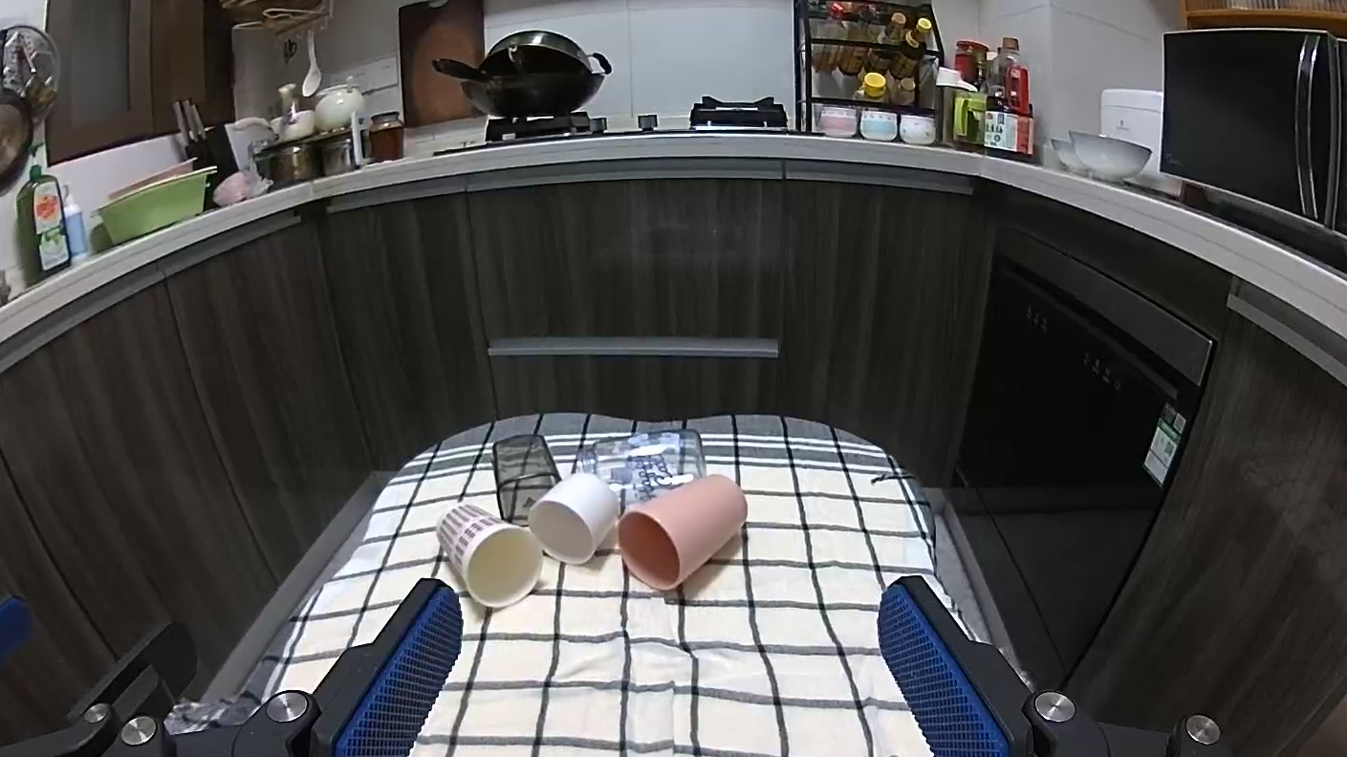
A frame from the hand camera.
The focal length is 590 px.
width of the pink cup near (673,533) (meters)? Format: JSON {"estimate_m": 0.066}
How far is the white cup near (573,516) from me, looking through this camera (meters)? Format: JSON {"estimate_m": 0.495}
If you measured the pink cup near (673,533) with a tape, what would you get along its longest side (meters)? Format: JSON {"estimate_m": 0.120}
Depth estimate for the pink cup near (673,533), please. In meters, please. Format: JSON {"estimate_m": 0.458}
